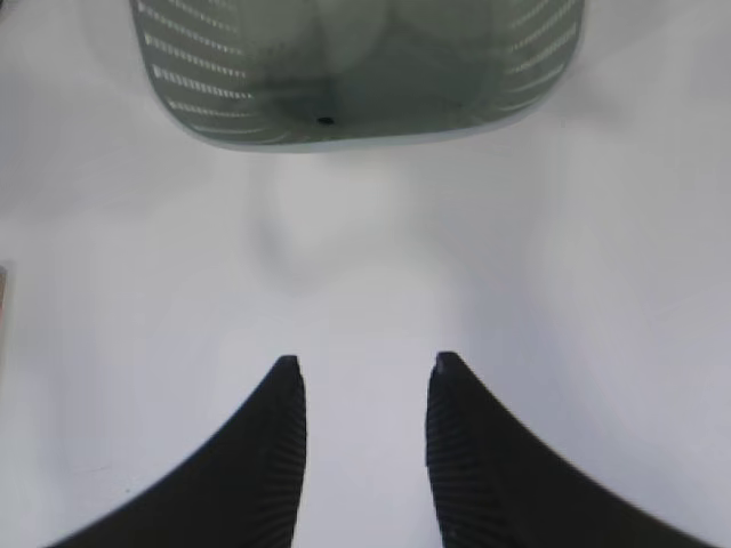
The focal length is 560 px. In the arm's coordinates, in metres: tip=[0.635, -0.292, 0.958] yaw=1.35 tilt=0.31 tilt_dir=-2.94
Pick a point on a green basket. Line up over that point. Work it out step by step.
Green basket: pixel (247, 71)
Where the gripper would land: (398, 258)
Error right in the image ~ -0.074 m
Error up in the image ~ 0.090 m
Image right, in the arm's axes = (cos(yaw), sin(yaw)) = (cos(1.35), sin(1.35)) = (0.219, 0.976)
Image up, in the arm's axes = (-sin(yaw), cos(yaw)) = (-0.976, 0.219)
Move = error right * image right + error up * image up = -0.074 * (0.219, 0.976) + 0.090 * (-0.976, 0.219) = (-0.104, -0.053) m
Goal = tip + move = (0.635, -0.292) + (-0.104, -0.053) = (0.531, -0.345) m
Length of the move = sqrt((-0.104)**2 + (-0.053)**2) = 0.117 m
Lined up already (within 0.02 m)? 0.117 >= 0.02, so no
